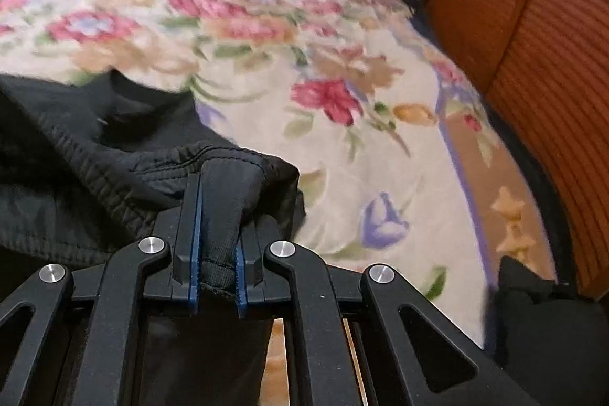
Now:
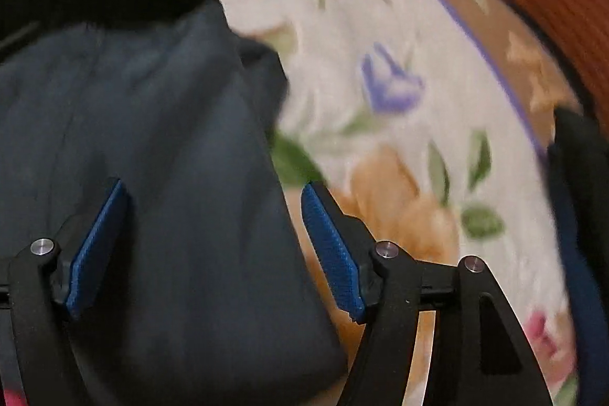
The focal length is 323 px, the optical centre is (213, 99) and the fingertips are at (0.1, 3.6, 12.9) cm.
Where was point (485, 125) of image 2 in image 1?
[447, 261]
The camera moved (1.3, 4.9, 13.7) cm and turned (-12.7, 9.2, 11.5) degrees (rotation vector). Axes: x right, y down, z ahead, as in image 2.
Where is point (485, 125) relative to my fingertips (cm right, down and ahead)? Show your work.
Match in image 1: (447, 261)
Lens distortion: too large to triangulate
Estimated depth ≈ 22.0 cm
Right of the camera ≈ 25.3 cm
Down from the camera ≈ 2.4 cm
Offset = (right, down, depth) − fingertips = (25.3, 2.4, 22.0) − (0.1, 3.6, 12.9) = (25.2, -1.2, 9.1) cm
Between the fingers? no
